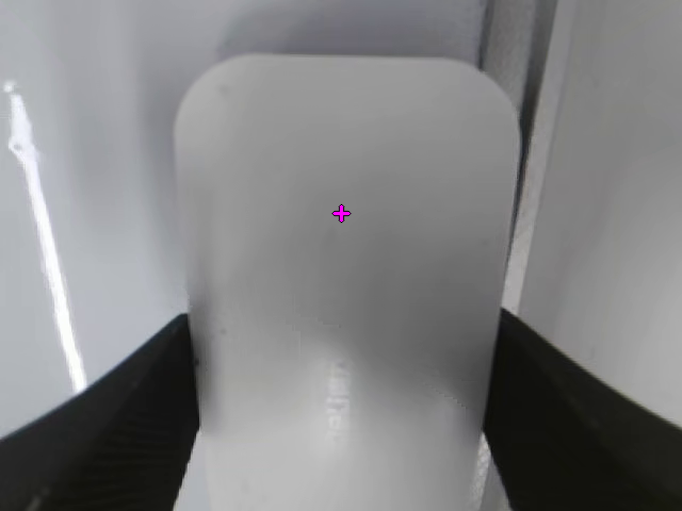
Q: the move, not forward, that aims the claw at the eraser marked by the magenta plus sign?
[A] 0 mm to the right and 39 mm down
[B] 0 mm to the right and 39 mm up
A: [B] 0 mm to the right and 39 mm up
